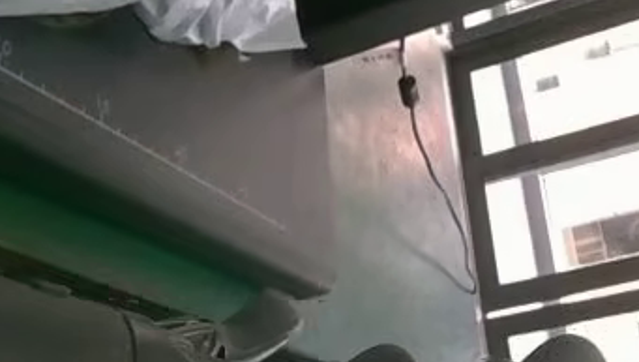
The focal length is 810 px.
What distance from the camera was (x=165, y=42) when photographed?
13.66 inches

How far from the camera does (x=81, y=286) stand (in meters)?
0.325

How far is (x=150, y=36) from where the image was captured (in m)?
0.338

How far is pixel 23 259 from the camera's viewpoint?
11.94 inches

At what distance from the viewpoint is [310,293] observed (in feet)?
1.418
